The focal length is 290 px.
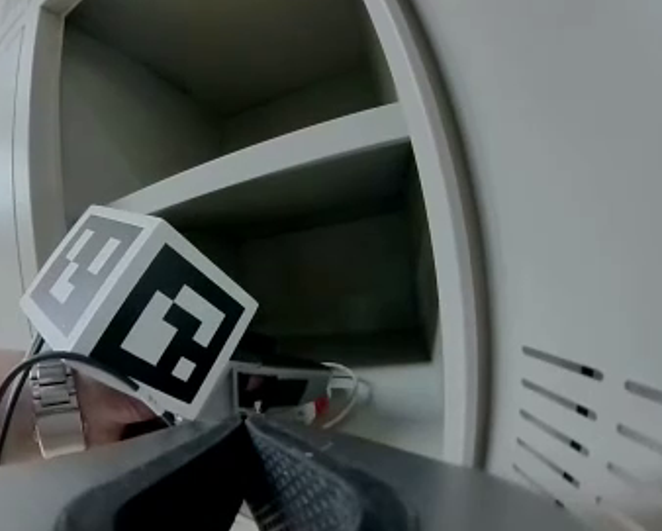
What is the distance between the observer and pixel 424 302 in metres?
0.382

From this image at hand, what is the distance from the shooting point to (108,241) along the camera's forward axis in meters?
0.100

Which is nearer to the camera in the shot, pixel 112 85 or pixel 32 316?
pixel 32 316

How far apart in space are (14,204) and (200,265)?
199 mm

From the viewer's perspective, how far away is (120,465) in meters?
0.053

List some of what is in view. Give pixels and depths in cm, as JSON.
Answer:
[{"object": "wristwatch", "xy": [59, 408], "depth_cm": 9.9}]

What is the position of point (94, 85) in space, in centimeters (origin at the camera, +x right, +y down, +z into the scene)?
(-23.0, -19.2, 21.2)

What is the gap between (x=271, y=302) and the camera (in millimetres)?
552

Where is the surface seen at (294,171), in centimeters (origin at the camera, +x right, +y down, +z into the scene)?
(-2.0, -5.5, 17.0)

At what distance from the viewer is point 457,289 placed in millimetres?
97

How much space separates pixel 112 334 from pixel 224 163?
0.124m

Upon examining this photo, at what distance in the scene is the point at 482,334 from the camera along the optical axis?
3.93 inches

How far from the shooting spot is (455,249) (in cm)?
9.7

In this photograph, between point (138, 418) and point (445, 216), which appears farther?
point (138, 418)

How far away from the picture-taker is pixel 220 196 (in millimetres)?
194

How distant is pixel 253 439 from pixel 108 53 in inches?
15.27

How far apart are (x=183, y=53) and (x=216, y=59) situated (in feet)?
0.171

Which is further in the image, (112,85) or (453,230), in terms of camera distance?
(112,85)
